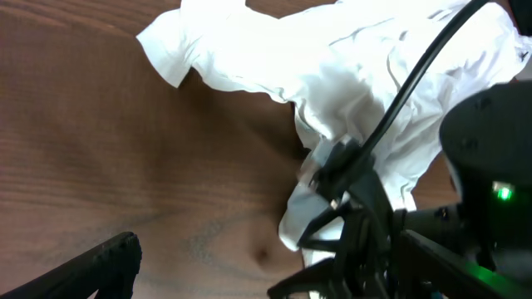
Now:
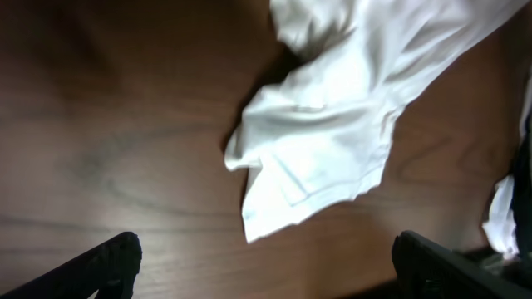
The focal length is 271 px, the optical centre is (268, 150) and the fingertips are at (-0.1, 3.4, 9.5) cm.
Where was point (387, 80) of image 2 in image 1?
[391, 159]
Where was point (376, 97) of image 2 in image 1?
[386, 173]
